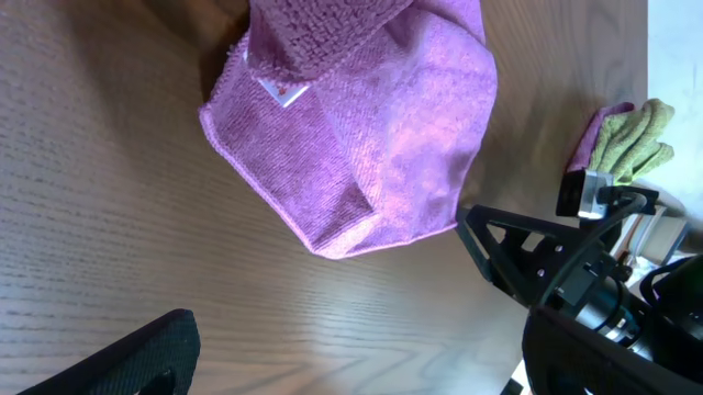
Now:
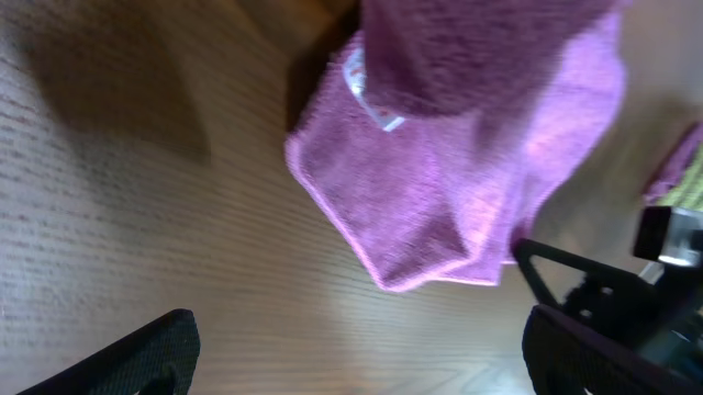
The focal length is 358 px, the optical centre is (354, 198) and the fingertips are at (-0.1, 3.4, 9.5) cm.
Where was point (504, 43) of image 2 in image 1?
[336, 26]
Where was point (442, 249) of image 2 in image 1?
[355, 209]
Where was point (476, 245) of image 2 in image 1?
[375, 199]
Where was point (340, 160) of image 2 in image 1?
[254, 135]
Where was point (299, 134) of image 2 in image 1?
[207, 107]
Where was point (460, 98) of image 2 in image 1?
[314, 67]
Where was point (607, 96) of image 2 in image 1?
[480, 77]
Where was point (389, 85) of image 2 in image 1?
[267, 62]
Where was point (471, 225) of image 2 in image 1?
[367, 182]
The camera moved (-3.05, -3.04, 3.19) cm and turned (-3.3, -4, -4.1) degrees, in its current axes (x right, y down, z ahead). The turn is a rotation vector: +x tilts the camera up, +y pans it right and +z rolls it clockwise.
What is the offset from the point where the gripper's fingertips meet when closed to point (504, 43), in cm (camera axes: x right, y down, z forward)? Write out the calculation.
Same point in image 1: (336, 26)
Lens distortion: small
Corrected for the turn = (336, 26) rotated by (3.3, 4, 4.1) degrees = (374, 0)
Shift in x = 374 - 504 = -130 px
Pixels from centre = 374 - 354 = 20 px
Depth = (focal length * move right - pixels from centre * move ahead) / shift = (358 * (-3.05) - 20 * 3.19) / (-130) = (-1091.9 - 63.8) / (-130) = -1155.7 / (-130) = 8.9 cm
Right of the camera = (x - centre x) * depth / focal length = (504 - 354) * 8.9 / 358 = 3.7 cm
Down from the camera = (y - centre y) * depth / focal length = (43 - 198) * 8.9 / 358 = -3.9 cm
From the fingertips = (right, down, depth) - fingertips = (3.7, -3.9, 8.9) - (-0.1, 3.4, 9.5) = (3.8, -7.3, -0.6) cm
Between the fingers? no
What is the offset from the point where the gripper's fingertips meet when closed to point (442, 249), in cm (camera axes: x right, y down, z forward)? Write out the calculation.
Same point in image 1: (355, 209)
Lens distortion: small
Corrected for the turn = (355, 209) rotated by (3.3, 4, 4.1) degrees = (380, 189)
Shift in x = 380 - 442 = -62 px
Pixels from centre = 380 - 354 = 26 px
Depth = (focal length * move right - pixels from centre * move ahead) / shift = (358 * (-3.05) - 26 * 3.19) / (-62) = (-1091.9 - 82.94) / (-62) = -1174.84 / (-62) = 18.9 cm
Right of the camera = (x - centre x) * depth / focal length = (442 - 354) * 18.9 / 358 = 4.6 cm
Down from the camera = (y - centre y) * depth / focal length = (249 - 198) * 18.9 / 358 = 2.7 cm
From the fingertips = (right, down, depth) - fingertips = (4.6, 2.7, 18.9) - (-0.1, 3.4, 9.5) = (4.7, -0.7, 9.4) cm
Between the fingers? no
